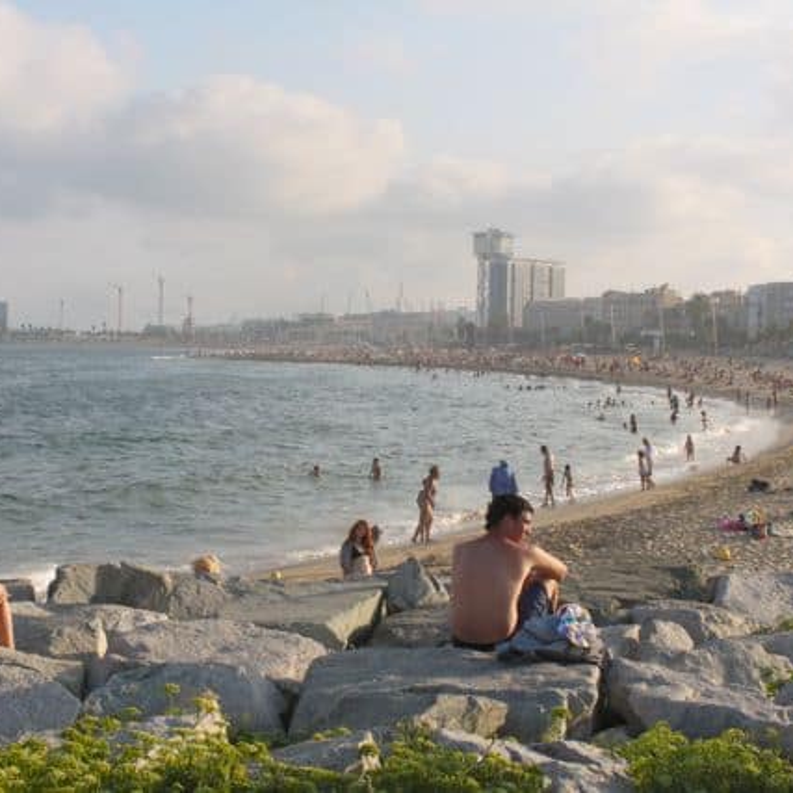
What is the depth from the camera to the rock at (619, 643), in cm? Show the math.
Edge pixels: (599, 635), (640, 635)
Physical size across the line of sight ≈ 22.0 cm
Size in pixels = 640 - 599 = 41 px
Focal length ≈ 1010 px
Depth = focal length × physical size / size in pixels = 1010 × 22.0 / 41 = 542.0 cm
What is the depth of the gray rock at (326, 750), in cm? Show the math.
Edge pixels: (276, 750), (378, 758)
Physical size across the line of sight ≈ 34.4 cm
Size in pixels = √((378 - 276)² + (758 - 750)²) = 102 px
Depth = focal length × physical size / size in pixels = 1010 × 34.4 / 102 = 340.6 cm
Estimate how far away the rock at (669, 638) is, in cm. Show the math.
Edge pixels: (638, 643), (694, 643)
Physical size across the line of sight ≈ 31.9 cm
Size in pixels = 694 - 638 = 56 px
Depth = focal length × physical size / size in pixels = 1010 × 31.9 / 56 = 575.3 cm
